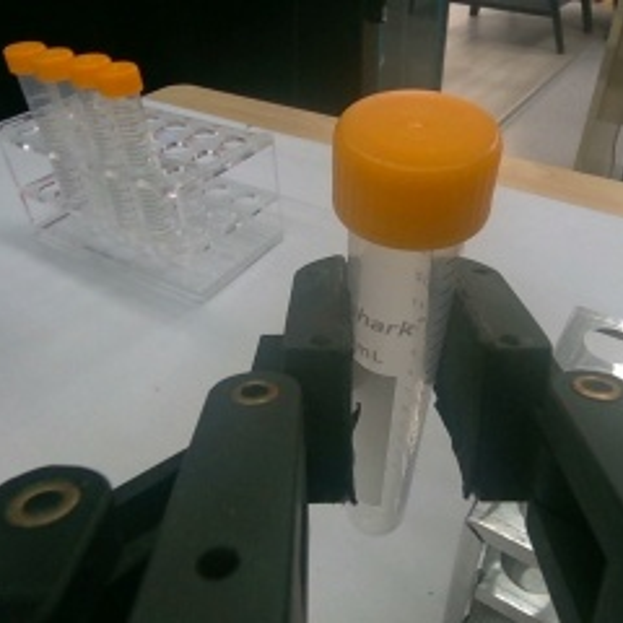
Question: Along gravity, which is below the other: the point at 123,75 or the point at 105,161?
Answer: The point at 105,161.

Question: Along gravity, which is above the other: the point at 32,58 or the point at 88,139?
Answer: The point at 32,58.

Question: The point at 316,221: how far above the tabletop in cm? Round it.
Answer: 0 centimeters.

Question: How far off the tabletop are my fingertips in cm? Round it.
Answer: 13 centimeters.

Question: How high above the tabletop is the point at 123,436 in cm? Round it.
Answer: 0 centimeters.

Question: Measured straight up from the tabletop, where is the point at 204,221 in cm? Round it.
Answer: 3 centimeters.

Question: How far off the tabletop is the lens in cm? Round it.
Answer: 20 centimeters.

